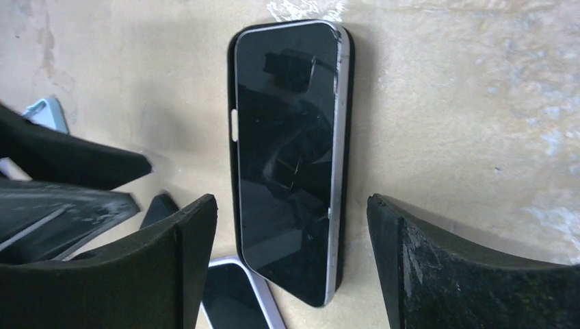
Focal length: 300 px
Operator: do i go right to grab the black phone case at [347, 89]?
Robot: yes
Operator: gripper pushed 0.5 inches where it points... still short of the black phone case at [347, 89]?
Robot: yes
